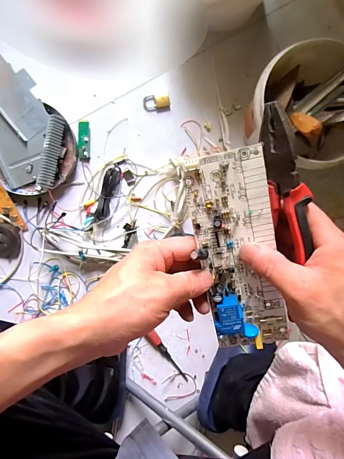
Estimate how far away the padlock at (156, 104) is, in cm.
67.5
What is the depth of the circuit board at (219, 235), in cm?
27.4
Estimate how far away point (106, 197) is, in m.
0.658
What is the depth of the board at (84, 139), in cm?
66.5
